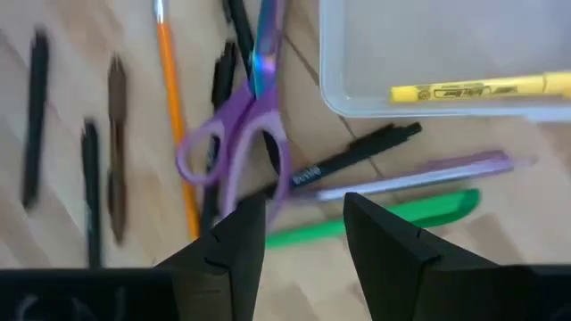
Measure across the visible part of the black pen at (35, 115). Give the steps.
Actual span ≈ 14.8 cm
Opposite edges: (30, 208), (41, 29)
Span in the image = √((41 - 30)² + (208 - 29)²) = 179 px
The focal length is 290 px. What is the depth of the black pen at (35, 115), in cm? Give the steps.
Distance = focal length × actual span / span in the image = 290 × 14.8 / 179 = 24.0 cm
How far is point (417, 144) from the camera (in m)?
0.181
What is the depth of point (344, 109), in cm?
18.7
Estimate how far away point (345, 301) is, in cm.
20.8
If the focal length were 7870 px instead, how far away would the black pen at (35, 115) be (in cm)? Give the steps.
Distance = focal length × actual span / span in the image = 7870 × 14.8 / 179 = 650.7 cm
